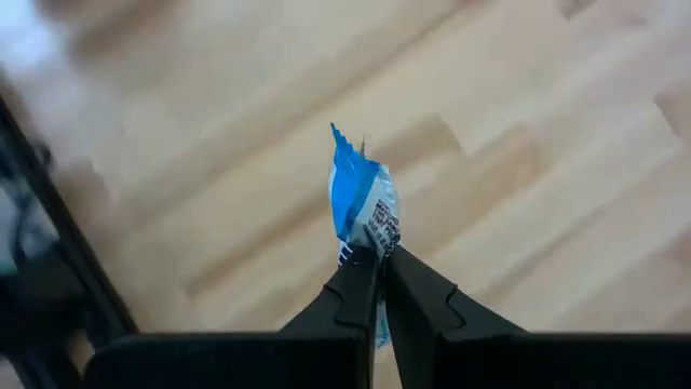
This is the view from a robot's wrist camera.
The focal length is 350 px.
How far into the scene is the light blue-and-white candy located at [362, 195], counting from the camera? Use inches. Leave out the unit. -> 4.1
At what distance from the camera does point [332, 43] appear? Use inches. Leave out the unit. -> 11.0
Determine whether point [419, 76] is located at a distance greater than 5 in from the camera. Yes or no? -> Yes.
Camera distance of point [329, 235]? Use inches. Leave out the unit. -> 10.4
